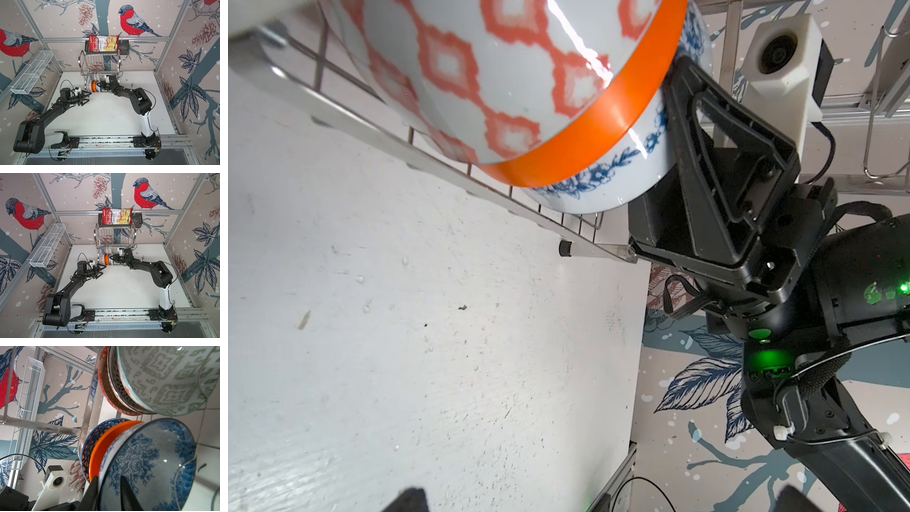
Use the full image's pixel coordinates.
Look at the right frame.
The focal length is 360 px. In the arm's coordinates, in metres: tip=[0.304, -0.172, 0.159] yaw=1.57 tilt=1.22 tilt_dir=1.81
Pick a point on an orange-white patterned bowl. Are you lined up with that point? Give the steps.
Orange-white patterned bowl: pixel (510, 70)
Spot straight below the gripper: (250, 402)
Gap right in the image ≈ 0.008 m
Gap up in the image ≈ 0.100 m
Image right, in the arm's axes = (cos(yaw), sin(yaw)) = (cos(1.57), sin(1.57)) = (0.001, 1.000)
Image up, in the arm's axes = (-sin(yaw), cos(yaw)) = (-1.000, 0.001)
Move = gap right · image right + gap up · image up = 0.008 · (0.001, 1.000) + 0.100 · (-1.000, 0.001) = (-0.100, 0.008) m
New position = tip + move = (0.304, -0.172) + (-0.100, 0.008) = (0.204, -0.164) m
Length of the move = √((-0.100)² + 0.008²) = 0.100 m
Lined up (within 0.02 m)? 0.100 ≥ 0.02, so no
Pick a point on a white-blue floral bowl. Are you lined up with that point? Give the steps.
White-blue floral bowl: pixel (615, 174)
Spot straight below the gripper: (250, 402)
Gap right in the image ≈ 0.064 m
Gap up in the image ≈ 0.082 m
Image right, in the arm's axes = (cos(yaw), sin(yaw)) = (cos(1.57), sin(1.57)) = (0.001, 1.000)
Image up, in the arm's axes = (-sin(yaw), cos(yaw)) = (-1.000, 0.001)
Move = gap right · image right + gap up · image up = 0.064 · (0.001, 1.000) + 0.082 · (-1.000, 0.001) = (-0.082, 0.064) m
New position = tip + move = (0.304, -0.172) + (-0.082, 0.064) = (0.222, -0.108) m
Length of the move = √((-0.082)² + 0.064²) = 0.104 m
Lined up (within 0.02 m)? 0.104 ≥ 0.02, so no
